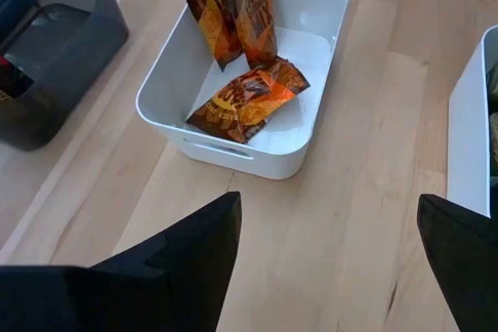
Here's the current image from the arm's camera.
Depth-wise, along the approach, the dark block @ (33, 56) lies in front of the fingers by 0.287 meters.
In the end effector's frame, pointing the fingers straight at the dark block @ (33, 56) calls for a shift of 0.303 meters left and 0.029 meters up.
